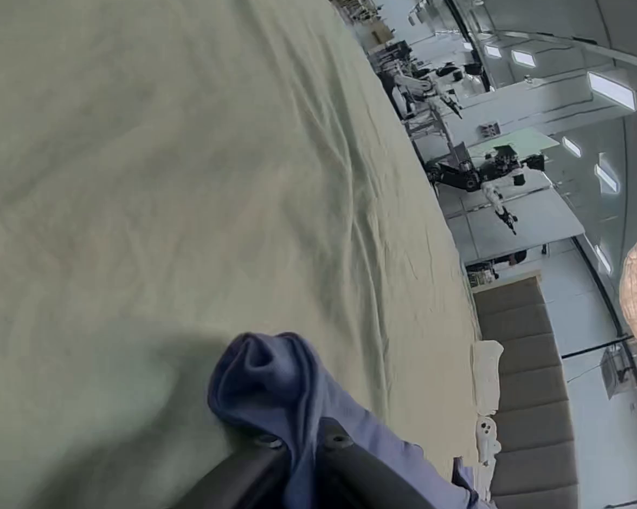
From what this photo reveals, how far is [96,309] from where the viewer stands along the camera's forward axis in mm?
70

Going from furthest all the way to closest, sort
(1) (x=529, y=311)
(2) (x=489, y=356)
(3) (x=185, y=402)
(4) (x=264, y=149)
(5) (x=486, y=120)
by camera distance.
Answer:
(5) (x=486, y=120), (1) (x=529, y=311), (2) (x=489, y=356), (4) (x=264, y=149), (3) (x=185, y=402)

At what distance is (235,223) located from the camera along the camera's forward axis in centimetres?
13.1

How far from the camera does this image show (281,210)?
0.166 metres

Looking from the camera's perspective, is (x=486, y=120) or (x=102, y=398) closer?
(x=102, y=398)

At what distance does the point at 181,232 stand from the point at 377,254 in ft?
0.656

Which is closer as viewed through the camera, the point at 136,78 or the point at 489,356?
the point at 136,78

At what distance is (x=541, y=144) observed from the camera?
10.961 ft

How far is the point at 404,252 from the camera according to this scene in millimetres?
376

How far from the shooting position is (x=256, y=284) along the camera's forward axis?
0.131 meters

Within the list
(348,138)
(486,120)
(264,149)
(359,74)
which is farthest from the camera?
(486,120)

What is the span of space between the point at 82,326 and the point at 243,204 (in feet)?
0.295

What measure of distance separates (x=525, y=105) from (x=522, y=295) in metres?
5.744

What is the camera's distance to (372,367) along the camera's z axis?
206 millimetres

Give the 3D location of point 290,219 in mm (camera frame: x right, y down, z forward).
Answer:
(-16, -20, 170)

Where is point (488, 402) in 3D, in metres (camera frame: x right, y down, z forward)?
(0.526, 0.439, 0.774)

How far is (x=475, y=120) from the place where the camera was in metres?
5.271

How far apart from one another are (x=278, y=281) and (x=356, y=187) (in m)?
0.166

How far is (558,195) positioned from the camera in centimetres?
292.2

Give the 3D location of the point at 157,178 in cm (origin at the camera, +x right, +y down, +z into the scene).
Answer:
(-5.8, -2.9, 10.0)

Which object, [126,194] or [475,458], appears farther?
[475,458]

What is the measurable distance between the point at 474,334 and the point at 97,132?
3.954ft

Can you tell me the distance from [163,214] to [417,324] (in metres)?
0.309
